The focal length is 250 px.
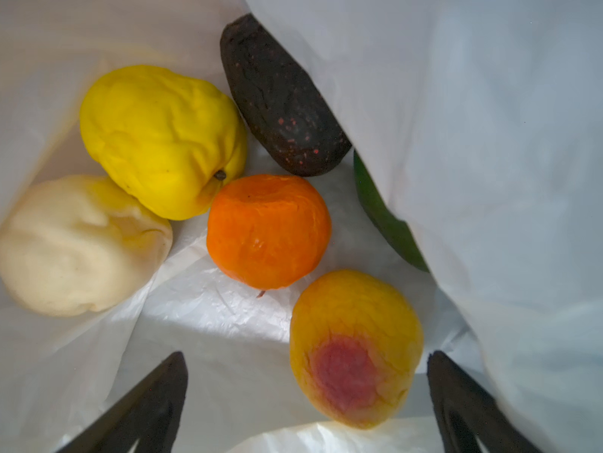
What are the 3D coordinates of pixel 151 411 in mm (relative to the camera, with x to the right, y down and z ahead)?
(-45, 51, 77)

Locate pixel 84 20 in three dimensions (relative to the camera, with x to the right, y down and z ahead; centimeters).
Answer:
(-15.8, -14.0, 18.6)

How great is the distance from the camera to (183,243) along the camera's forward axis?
0.562 feet

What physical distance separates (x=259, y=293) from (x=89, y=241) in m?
0.09

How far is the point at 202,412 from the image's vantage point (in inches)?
6.54

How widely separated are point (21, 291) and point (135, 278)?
1.85 inches

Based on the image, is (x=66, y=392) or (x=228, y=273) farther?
(x=66, y=392)

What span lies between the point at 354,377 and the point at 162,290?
0.13 metres

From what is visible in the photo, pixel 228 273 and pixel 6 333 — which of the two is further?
pixel 6 333

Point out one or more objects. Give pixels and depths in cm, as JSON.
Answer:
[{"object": "dark speckled fruit", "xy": [282, 98], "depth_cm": 11.2}, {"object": "yellow-red peach", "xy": [357, 348], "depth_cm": 10.4}, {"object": "cream-white fruit", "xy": [78, 247], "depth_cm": 12.0}, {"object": "orange", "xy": [269, 231], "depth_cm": 11.3}, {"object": "lumpy yellow fruit", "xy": [160, 140], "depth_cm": 11.1}]

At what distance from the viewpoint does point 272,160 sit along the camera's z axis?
6.52 inches

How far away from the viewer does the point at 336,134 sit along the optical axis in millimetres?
116

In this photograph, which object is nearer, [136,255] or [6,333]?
[136,255]

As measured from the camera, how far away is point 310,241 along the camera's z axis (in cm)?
11.8

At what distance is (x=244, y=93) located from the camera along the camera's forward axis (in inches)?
4.73

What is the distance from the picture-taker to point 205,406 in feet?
0.54

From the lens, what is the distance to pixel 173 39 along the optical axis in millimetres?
178
